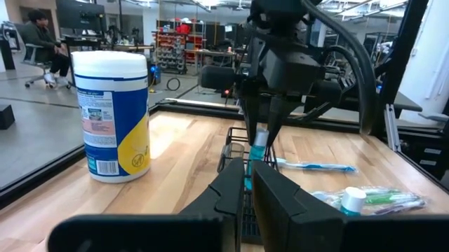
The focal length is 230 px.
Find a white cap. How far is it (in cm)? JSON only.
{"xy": [354, 196], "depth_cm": 33.9}
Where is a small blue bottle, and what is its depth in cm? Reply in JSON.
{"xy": [257, 148], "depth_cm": 32.1}
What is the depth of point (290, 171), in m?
0.488
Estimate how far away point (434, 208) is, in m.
0.395
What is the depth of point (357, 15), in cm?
410.7
